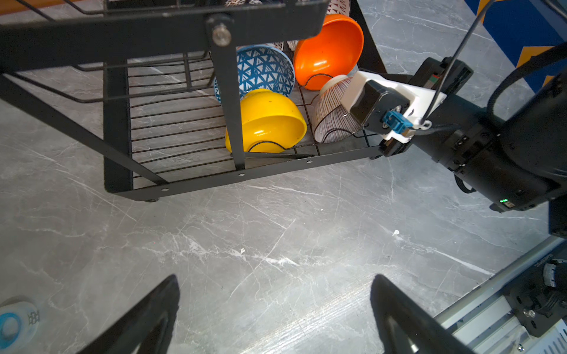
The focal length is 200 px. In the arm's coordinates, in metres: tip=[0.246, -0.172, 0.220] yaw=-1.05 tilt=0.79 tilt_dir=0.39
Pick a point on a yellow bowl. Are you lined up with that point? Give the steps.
Yellow bowl: pixel (276, 107)
Going straight down, the gripper lands at: (260, 256)
Gap right in the picture ~ 0.010 m
Gap up in the picture ~ 0.154 m
Picture right, in the arm's axes = (cos(yaw), sin(yaw)) = (cos(-1.05), sin(-1.05)) = (0.498, -0.867)
Picture up, in the arm's axes = (-sin(yaw), cos(yaw)) = (0.867, 0.498)
Move = gap right * picture right + gap up * picture up = 0.010 * (0.498, -0.867) + 0.154 * (0.867, 0.498) = (0.138, 0.068) m
Goal = tip + move = (0.246, -0.172) + (0.138, 0.068) = (0.384, -0.104) m
Distance to move = sqrt(0.138**2 + 0.068**2) = 0.154 m
Lined up (within 0.02 m)? 0.154 >= 0.02, so no
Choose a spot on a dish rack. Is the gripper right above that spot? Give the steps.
Dish rack: pixel (164, 151)
Going straight down, the gripper lands at: (260, 256)
Gap right in the picture ~ -0.154 m
Gap up in the picture ~ 0.146 m
Picture right, in the arm's axes = (cos(yaw), sin(yaw)) = (cos(-1.05), sin(-1.05)) = (0.498, -0.867)
Picture up, in the arm's axes = (-sin(yaw), cos(yaw)) = (0.867, 0.498)
Move = gap right * picture right + gap up * picture up = -0.154 * (0.498, -0.867) + 0.146 * (0.867, 0.498) = (0.050, 0.206) m
Goal = tip + move = (0.246, -0.172) + (0.050, 0.206) = (0.296, 0.034) m
Distance to move = sqrt(0.050**2 + 0.206**2) = 0.212 m
Lined up (within 0.02 m)? 0.212 >= 0.02, so no
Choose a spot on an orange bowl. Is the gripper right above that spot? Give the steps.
Orange bowl: pixel (327, 54)
Going straight down, the gripper lands at: (260, 256)
Gap right in the picture ~ 0.106 m
Gap up in the picture ~ 0.303 m
Picture right, in the arm's axes = (cos(yaw), sin(yaw)) = (cos(-1.05), sin(-1.05)) = (0.498, -0.867)
Picture up, in the arm's axes = (-sin(yaw), cos(yaw)) = (0.867, 0.498)
Move = gap right * picture right + gap up * picture up = 0.106 * (0.498, -0.867) + 0.303 * (0.867, 0.498) = (0.315, 0.059) m
Goal = tip + move = (0.246, -0.172) + (0.315, 0.059) = (0.561, -0.113) m
Distance to move = sqrt(0.315**2 + 0.059**2) = 0.320 m
Lined up (within 0.02 m)? 0.320 >= 0.02, so no
